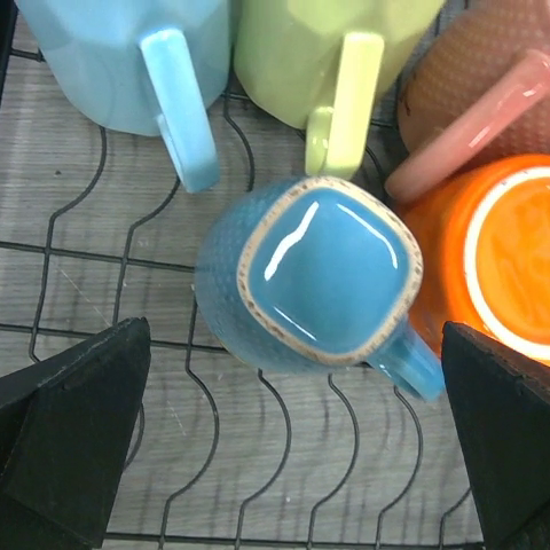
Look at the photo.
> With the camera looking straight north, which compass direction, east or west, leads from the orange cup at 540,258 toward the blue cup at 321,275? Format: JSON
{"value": "west"}
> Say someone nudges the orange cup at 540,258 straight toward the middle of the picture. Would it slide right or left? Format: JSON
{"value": "left"}
